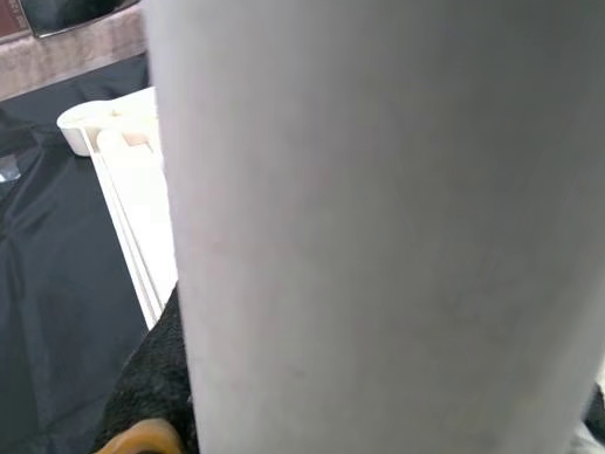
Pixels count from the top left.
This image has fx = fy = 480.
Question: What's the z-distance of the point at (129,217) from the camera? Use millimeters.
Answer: Roughly 328 millimeters from the viewpoint.

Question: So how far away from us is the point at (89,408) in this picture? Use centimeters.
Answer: The camera is 25.4 centimeters from the point at (89,408).

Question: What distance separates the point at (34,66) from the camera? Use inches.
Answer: Somewhere near 35.4 inches.

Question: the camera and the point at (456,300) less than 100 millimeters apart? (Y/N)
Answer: Y

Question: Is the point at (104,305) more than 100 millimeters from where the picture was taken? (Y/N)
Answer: Y

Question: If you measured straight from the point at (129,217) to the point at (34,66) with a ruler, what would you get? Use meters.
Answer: Roughly 0.766 meters.

